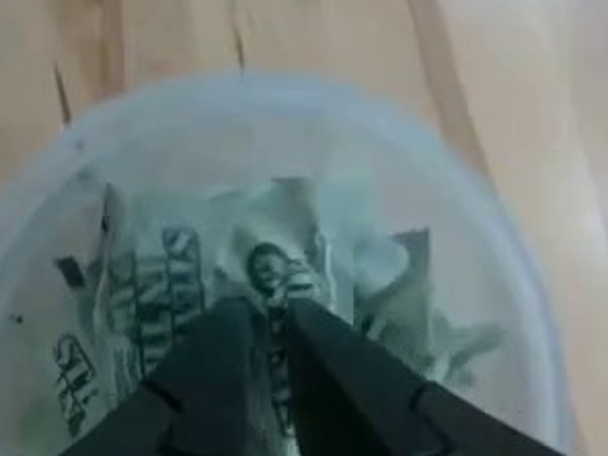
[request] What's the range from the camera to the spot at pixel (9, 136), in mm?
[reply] Roughly 174 millimetres.
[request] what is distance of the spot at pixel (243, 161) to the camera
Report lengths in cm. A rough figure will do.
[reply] Somewhere near 11 centimetres.
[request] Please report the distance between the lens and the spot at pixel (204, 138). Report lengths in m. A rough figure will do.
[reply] Approximately 0.11 metres.
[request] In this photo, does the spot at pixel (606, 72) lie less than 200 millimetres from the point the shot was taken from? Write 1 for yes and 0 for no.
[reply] 0
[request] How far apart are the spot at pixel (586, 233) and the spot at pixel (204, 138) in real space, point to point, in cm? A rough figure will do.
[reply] Around 17 centimetres.
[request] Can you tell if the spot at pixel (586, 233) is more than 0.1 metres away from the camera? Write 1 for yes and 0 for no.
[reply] 1
